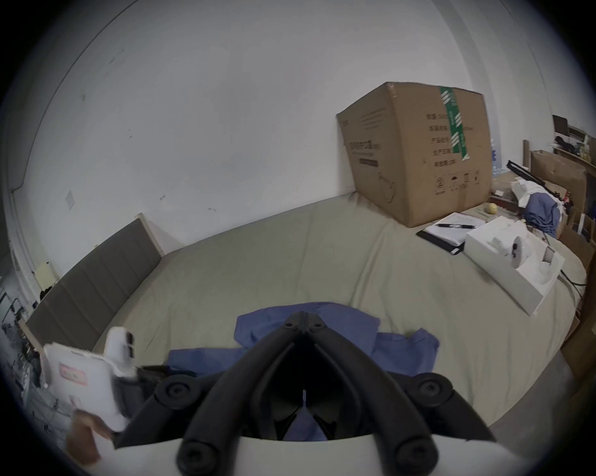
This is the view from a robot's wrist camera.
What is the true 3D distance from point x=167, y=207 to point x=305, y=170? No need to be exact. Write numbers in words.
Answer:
Ninety-eight centimetres.
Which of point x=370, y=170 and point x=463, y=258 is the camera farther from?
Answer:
Point x=370, y=170.
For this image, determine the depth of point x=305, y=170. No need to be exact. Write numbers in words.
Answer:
One hundred five centimetres.
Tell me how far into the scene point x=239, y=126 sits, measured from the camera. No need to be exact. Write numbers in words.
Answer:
Ninety centimetres.
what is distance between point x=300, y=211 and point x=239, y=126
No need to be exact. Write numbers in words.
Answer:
Sixty-two centimetres.
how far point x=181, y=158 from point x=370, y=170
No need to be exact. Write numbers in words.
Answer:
One hundred ten centimetres.
